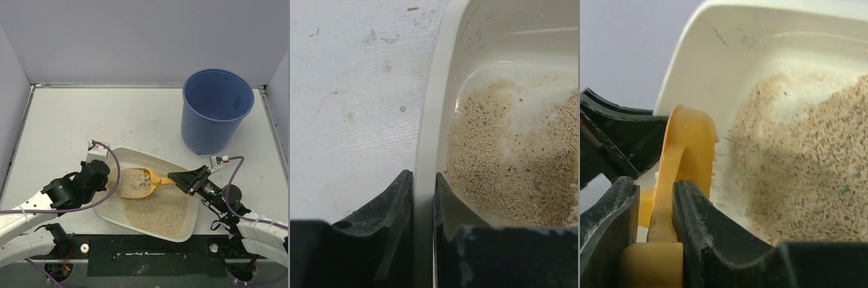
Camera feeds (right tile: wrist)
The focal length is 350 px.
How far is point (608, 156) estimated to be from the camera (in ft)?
1.113

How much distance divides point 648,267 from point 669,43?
2.438 ft

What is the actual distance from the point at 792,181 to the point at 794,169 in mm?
10

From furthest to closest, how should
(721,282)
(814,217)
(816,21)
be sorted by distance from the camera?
(814,217) → (816,21) → (721,282)

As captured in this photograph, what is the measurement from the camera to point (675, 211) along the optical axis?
119mm

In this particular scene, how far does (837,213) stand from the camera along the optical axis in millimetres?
269

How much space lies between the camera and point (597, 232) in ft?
0.270

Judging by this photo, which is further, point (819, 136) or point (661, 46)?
point (661, 46)

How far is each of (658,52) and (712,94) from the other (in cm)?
45.3

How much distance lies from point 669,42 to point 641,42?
0.202ft

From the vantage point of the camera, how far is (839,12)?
0.739ft

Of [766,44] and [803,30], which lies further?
[766,44]

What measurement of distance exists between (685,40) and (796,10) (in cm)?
12.4

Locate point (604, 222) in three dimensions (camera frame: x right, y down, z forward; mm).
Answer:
(-32, 21, 90)

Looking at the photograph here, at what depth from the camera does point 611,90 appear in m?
0.758

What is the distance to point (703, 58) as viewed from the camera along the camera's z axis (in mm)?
350

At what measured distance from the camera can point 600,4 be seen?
28.56 inches

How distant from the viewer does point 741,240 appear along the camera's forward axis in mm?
84

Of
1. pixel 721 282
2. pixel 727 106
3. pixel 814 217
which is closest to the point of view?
pixel 721 282

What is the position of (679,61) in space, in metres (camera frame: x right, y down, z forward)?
(-0.044, -0.082, 0.345)

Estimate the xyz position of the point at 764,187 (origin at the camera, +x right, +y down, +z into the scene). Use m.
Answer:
(0.035, 0.040, 0.331)

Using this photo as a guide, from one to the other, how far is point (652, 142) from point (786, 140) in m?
0.132

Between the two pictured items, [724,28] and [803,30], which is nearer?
[803,30]
